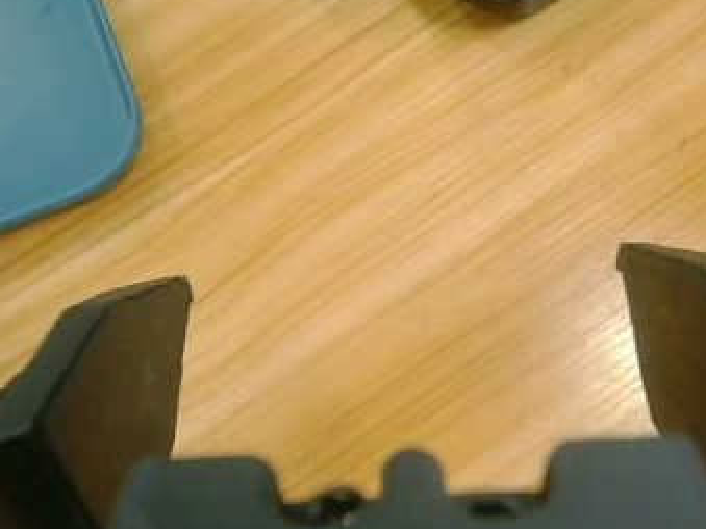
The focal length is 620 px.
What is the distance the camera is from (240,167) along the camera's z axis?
11.14 inches

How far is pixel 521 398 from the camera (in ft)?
0.807

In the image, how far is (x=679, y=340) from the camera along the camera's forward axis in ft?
0.321

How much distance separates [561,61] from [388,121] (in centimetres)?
8.3

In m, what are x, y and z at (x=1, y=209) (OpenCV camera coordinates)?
(-0.153, -0.023, 0.284)

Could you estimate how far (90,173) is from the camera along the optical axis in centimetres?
28.5

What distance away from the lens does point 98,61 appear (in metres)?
0.299

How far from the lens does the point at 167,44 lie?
0.989 feet

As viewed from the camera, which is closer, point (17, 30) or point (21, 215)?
point (21, 215)

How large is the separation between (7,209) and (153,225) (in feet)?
0.209

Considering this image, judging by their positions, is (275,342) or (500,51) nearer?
(275,342)

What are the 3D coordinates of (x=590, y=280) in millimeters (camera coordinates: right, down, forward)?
(101, 6, 257)

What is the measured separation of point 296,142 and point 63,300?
0.121m

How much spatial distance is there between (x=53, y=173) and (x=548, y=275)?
0.724ft

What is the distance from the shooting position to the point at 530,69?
284mm

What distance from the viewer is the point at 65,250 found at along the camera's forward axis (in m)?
0.279

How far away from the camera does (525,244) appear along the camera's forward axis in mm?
263

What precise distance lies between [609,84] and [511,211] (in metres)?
0.075

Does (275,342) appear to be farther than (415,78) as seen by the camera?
No

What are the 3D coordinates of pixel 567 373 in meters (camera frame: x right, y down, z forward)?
(0.089, 0.045, 0.247)
